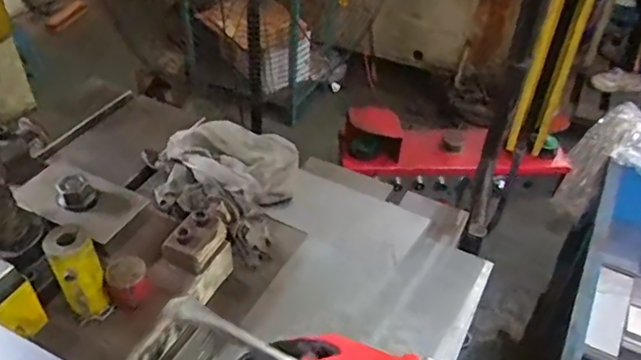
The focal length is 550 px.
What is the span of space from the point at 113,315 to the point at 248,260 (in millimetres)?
249

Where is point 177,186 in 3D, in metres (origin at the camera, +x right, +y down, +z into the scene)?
(-0.230, 0.010, 0.875)

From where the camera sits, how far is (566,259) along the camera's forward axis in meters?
1.45

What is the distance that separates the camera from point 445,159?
1.38 metres

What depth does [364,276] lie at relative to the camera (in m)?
0.78

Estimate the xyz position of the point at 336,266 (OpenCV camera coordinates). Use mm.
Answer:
(23, 126, 797)

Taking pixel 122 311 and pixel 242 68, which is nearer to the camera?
pixel 122 311

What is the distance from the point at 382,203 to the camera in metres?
0.88

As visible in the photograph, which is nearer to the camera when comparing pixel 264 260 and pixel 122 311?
pixel 122 311

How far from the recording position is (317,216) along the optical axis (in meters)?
0.86

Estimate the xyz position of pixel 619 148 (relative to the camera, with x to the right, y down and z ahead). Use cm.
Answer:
(85.1, -9.0, 155.7)

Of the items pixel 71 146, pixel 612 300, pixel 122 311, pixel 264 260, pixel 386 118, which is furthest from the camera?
pixel 612 300

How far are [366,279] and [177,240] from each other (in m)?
0.30

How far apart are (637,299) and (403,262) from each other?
109.2 cm

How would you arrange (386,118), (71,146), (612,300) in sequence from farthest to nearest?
1. (612,300)
2. (386,118)
3. (71,146)

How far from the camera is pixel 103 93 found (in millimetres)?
1188

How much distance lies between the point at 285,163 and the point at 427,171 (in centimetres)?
56.1

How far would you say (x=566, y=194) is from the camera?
5.207 ft

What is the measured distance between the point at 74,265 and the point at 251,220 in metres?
0.34

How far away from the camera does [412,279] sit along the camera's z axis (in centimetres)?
77.3

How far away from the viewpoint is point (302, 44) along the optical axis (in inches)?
89.69

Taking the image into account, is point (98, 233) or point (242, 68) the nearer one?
point (98, 233)

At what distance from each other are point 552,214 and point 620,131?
316 mm
